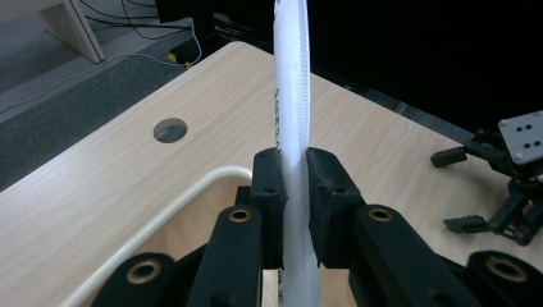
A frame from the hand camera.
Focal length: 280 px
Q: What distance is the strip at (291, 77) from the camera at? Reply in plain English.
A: Measured from the camera, the strip at (291, 77) is 116 millimetres away.
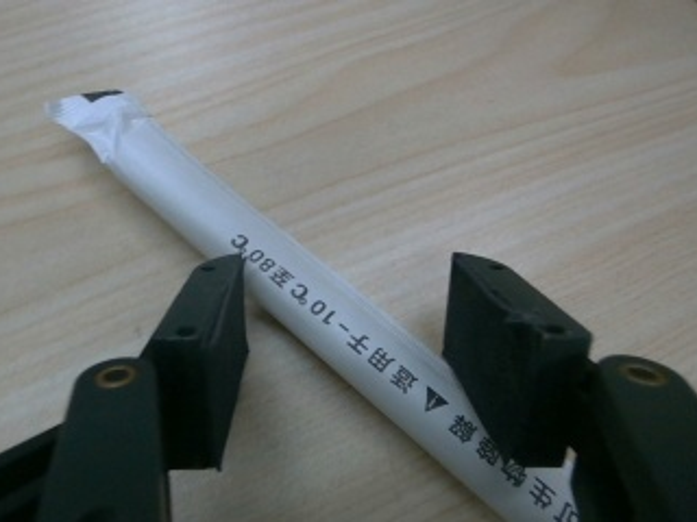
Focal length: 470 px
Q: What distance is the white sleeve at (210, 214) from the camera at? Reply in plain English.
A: Measured from the camera, the white sleeve at (210, 214) is 96 millimetres away.
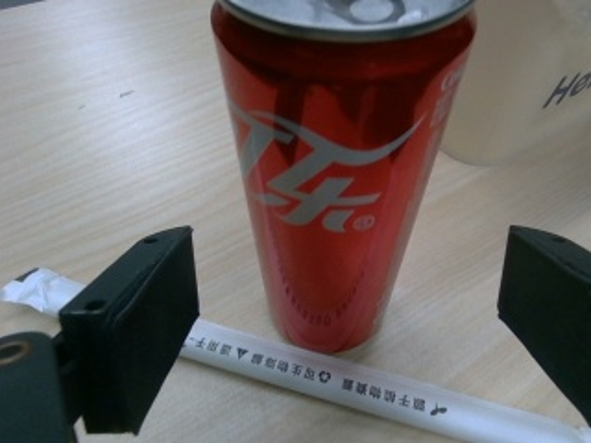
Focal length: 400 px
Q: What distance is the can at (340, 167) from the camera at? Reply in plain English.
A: Measured from the camera, the can at (340, 167) is 89 millimetres away.
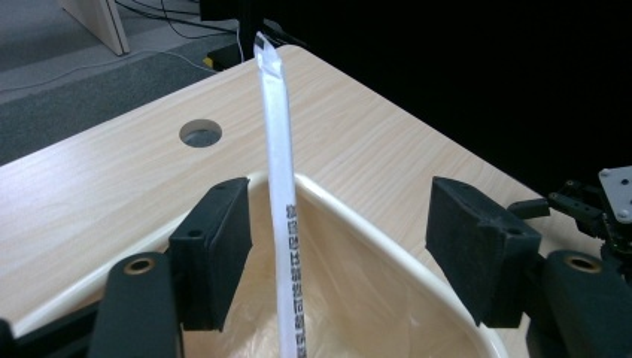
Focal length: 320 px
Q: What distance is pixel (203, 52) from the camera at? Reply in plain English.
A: Measured from the camera, pixel (203, 52) is 1588 millimetres away.
